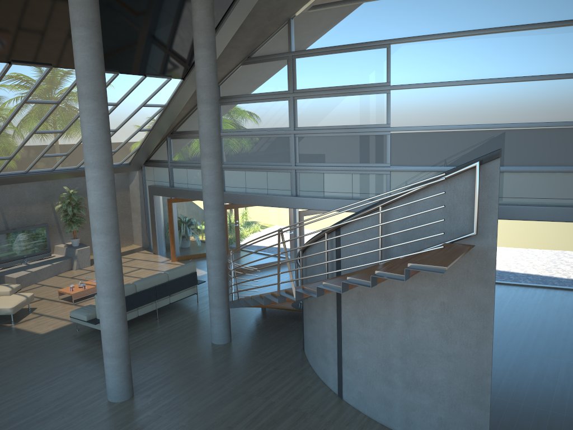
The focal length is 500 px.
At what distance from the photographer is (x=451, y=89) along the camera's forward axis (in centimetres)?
1032

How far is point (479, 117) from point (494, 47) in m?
1.38

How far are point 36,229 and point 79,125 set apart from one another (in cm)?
416

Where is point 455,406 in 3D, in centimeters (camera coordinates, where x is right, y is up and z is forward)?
(199, -224, 583)

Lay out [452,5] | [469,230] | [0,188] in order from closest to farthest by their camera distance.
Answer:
[469,230] → [452,5] → [0,188]

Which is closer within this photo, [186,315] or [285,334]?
[285,334]

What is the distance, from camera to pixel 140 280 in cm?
1036

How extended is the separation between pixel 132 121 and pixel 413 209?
963cm

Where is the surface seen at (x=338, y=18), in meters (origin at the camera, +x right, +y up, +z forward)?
(1.18, 4.44, 11.24)

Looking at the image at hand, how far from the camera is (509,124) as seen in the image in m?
9.93

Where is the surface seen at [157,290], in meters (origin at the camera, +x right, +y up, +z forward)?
(-2.74, -1.60, 10.56)

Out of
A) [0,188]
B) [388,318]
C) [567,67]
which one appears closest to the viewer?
[388,318]

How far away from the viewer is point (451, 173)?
5320 millimetres

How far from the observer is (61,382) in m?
8.03

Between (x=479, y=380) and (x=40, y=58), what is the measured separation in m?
8.85

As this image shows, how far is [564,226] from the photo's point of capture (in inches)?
741

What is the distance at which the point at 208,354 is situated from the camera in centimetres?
886

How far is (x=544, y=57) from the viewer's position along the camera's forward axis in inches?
376

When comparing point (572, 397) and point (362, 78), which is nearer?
point (572, 397)

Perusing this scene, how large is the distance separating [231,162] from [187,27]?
4276mm

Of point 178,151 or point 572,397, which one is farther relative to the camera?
point 178,151

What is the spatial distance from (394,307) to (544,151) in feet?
18.9

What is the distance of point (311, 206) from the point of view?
12029 mm
